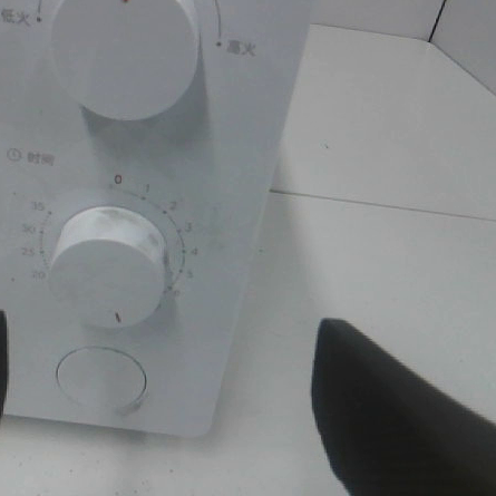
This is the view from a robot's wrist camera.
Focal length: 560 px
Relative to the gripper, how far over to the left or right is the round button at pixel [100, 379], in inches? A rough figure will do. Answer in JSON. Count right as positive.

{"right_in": -1}

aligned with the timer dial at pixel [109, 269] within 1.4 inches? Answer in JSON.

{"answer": true}

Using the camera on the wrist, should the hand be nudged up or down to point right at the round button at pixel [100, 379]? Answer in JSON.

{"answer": "down"}

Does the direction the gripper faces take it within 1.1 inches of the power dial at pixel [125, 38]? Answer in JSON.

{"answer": false}

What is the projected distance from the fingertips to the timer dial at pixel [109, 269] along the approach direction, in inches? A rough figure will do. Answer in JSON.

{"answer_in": 2}

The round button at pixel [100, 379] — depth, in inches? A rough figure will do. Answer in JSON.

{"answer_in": 9}

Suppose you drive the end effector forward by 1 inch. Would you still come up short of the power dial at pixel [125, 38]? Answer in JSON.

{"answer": true}

